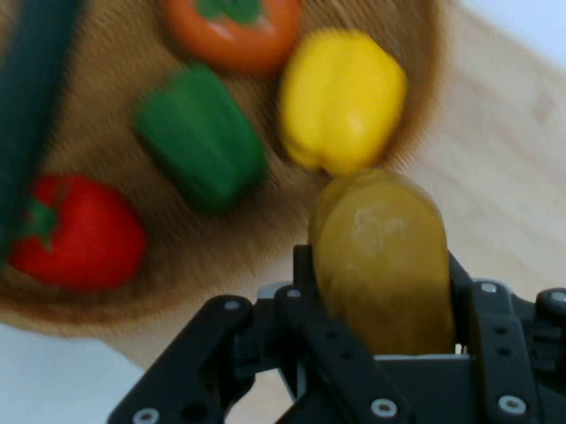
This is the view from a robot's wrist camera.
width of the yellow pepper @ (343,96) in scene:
8.0 centimetres.
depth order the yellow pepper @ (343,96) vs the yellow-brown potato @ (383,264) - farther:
The yellow pepper.
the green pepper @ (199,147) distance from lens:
33.0 centimetres.
